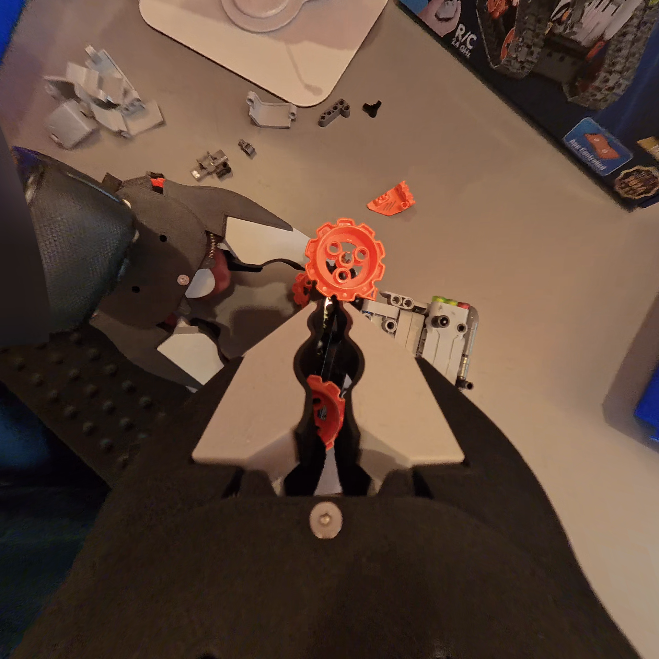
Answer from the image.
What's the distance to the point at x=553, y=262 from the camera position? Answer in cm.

26 cm

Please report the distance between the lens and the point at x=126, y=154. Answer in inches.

11 in

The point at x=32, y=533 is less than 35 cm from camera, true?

Yes

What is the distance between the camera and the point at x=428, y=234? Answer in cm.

27 cm

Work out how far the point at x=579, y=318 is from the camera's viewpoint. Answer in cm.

26 cm

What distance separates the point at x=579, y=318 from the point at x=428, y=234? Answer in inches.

6 in

